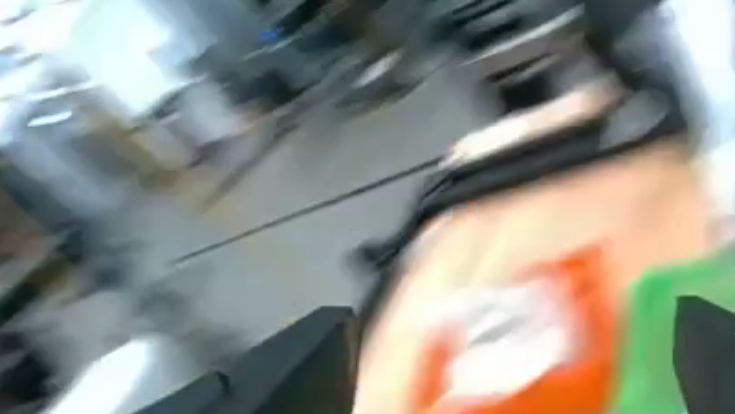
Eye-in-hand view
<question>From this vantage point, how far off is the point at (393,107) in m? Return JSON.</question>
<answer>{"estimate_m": 4.30}</answer>
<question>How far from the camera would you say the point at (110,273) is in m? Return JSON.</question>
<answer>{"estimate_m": 3.38}</answer>
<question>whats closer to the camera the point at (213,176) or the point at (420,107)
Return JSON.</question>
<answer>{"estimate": "point at (420,107)"}</answer>
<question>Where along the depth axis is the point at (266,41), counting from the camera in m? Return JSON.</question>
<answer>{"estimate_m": 4.99}</answer>
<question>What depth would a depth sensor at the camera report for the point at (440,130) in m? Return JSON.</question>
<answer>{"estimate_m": 3.31}</answer>
